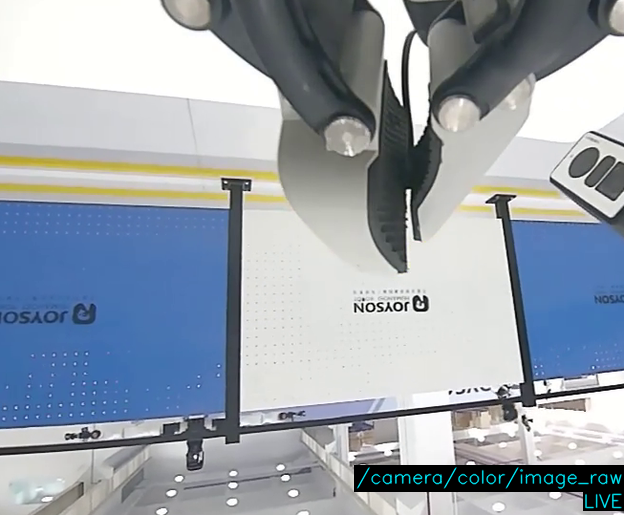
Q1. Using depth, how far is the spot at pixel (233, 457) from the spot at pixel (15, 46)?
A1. About 23.8 ft.

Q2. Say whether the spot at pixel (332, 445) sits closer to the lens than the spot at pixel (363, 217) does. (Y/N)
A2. N.

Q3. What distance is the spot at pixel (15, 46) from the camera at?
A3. About 1.6 ft.

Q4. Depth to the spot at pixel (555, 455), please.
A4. About 19.0 ft.

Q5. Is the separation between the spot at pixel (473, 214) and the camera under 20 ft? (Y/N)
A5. Y.

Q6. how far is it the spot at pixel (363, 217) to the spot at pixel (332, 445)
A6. About 23.1 ft.

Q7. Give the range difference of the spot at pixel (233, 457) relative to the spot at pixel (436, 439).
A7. About 7.3 ft.

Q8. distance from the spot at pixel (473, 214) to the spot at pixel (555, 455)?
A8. About 16.3 ft.

